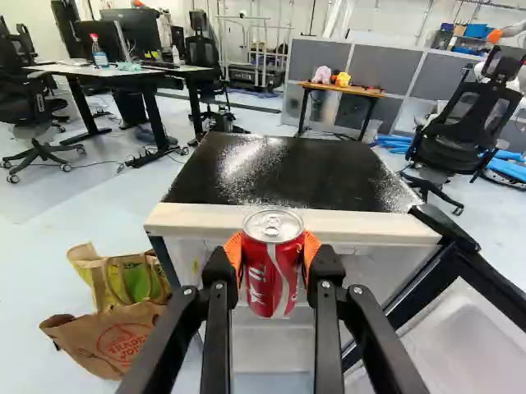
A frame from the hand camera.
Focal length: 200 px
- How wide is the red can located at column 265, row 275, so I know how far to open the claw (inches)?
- 1.7 in, roughly.
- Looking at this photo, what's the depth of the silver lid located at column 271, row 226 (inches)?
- 6.3 in from the camera.
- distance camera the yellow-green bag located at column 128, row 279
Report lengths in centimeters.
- 84.8 cm.
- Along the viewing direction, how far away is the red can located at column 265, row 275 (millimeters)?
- Roughly 156 mm.
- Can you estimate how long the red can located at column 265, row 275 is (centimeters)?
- It measures roughly 10.0 cm.
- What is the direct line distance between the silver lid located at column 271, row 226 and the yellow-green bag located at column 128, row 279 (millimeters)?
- Somewhere around 976 mm.
